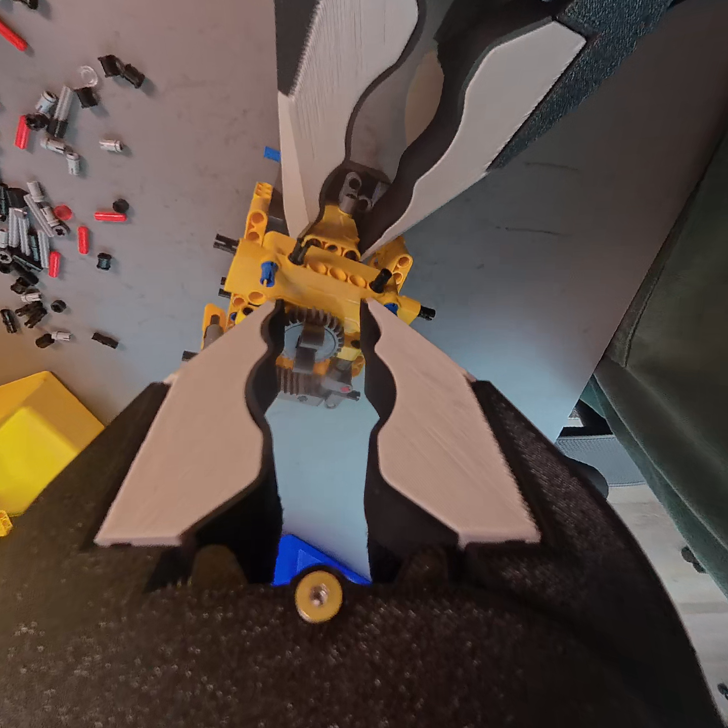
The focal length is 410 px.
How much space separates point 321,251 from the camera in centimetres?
14.9

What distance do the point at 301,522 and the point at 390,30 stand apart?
416mm

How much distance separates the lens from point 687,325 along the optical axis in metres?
0.260

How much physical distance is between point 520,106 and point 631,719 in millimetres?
134

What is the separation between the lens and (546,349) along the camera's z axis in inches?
12.46

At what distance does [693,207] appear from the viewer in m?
0.244

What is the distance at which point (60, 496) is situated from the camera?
6.6 cm

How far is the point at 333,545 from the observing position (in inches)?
17.97

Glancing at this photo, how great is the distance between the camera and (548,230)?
25.6 cm

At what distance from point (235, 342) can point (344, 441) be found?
0.261 metres

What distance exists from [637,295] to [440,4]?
0.222 m

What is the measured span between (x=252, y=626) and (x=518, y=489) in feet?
0.157

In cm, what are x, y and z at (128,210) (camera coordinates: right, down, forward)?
(-13.4, -8.7, 21.3)

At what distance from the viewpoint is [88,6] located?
158 millimetres

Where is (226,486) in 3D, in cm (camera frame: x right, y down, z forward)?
(-2.4, 2.1, 7.0)

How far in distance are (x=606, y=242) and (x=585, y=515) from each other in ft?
0.816

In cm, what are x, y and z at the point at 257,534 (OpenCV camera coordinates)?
(-2.0, 3.0, 7.4)

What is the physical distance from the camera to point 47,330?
0.251 meters
